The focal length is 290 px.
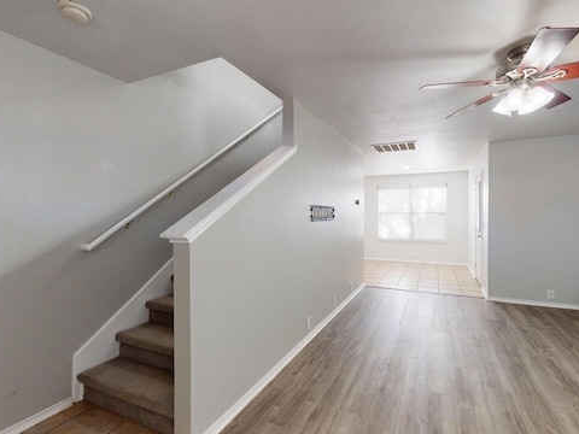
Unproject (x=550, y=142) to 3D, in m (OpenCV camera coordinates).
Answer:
(3.80, -1.08, 3.93)

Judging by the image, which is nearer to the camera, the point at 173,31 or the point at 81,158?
the point at 173,31

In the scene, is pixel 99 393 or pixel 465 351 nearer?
pixel 99 393

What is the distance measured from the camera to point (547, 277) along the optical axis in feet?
12.9

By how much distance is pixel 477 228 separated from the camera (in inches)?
222

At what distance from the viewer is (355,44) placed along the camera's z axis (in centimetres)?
181

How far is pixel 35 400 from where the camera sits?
2026mm

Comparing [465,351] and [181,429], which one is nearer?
[181,429]

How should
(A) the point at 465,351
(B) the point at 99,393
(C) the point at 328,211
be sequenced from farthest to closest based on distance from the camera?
(C) the point at 328,211 → (A) the point at 465,351 → (B) the point at 99,393

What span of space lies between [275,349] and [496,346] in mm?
2281

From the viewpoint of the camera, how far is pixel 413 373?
245 centimetres

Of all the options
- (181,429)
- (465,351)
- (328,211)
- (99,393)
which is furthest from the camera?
(328,211)

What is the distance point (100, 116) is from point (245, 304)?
178 centimetres

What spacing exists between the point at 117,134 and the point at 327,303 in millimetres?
2813

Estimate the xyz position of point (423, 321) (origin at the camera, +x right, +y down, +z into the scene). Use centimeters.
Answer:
(174, 134, 361)

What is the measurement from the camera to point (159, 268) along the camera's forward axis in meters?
2.84

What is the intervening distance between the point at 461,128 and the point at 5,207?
438cm

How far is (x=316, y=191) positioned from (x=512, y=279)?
342cm

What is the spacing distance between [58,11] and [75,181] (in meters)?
1.03

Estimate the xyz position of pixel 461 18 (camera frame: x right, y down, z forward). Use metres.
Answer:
(0.94, -1.08, 1.52)

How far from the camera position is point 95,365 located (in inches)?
90.9

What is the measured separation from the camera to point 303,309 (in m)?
3.02

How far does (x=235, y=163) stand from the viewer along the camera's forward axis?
3760mm
